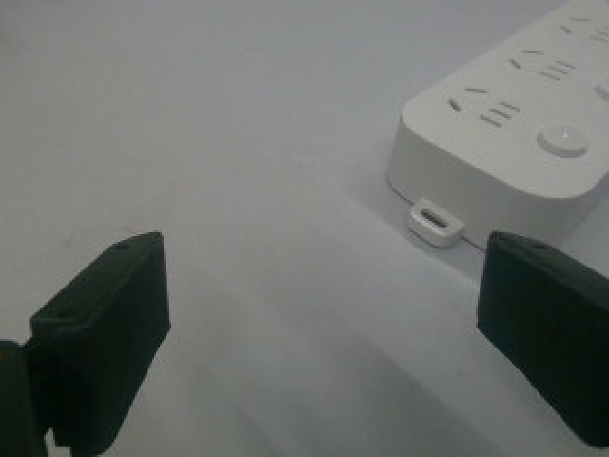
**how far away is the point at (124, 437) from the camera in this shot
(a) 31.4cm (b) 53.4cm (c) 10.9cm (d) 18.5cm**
(c) 10.9cm

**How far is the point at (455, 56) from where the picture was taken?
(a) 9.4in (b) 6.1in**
(a) 9.4in

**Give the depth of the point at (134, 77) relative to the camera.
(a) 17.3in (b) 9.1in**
(b) 9.1in

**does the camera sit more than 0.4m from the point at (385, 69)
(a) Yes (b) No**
(b) No

